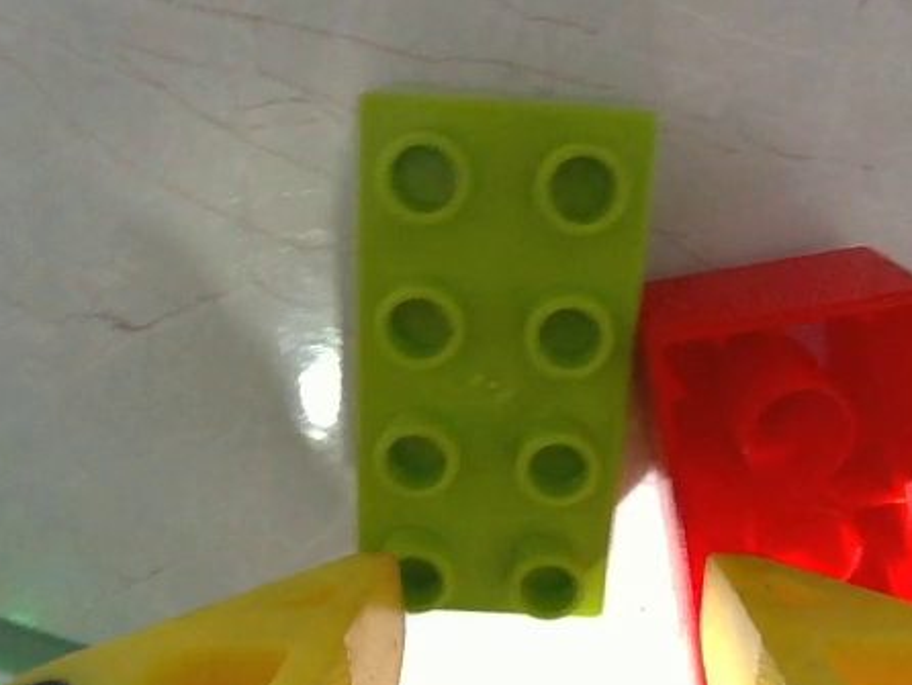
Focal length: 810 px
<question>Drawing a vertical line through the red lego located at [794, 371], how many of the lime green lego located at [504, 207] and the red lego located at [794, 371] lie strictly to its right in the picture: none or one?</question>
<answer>none</answer>
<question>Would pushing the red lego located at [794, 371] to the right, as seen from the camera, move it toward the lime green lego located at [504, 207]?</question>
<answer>no</answer>
